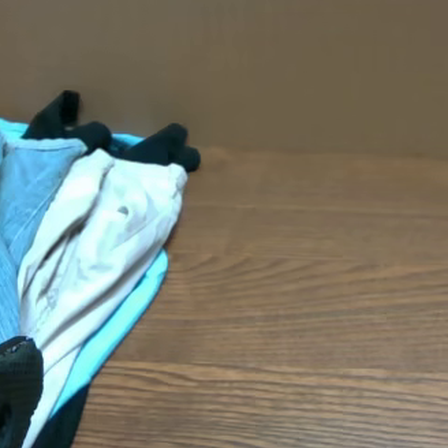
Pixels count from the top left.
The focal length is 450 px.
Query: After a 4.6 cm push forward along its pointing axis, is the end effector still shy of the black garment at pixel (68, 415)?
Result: yes
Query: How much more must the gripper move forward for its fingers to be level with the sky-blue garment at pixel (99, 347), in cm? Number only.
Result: 15.4
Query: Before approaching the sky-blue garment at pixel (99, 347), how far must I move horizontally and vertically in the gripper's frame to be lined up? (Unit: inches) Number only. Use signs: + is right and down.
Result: (-4.2, 5.7)
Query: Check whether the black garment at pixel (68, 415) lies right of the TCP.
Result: no
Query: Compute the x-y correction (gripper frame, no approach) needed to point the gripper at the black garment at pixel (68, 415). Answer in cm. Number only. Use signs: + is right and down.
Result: (-11.0, 15.2)
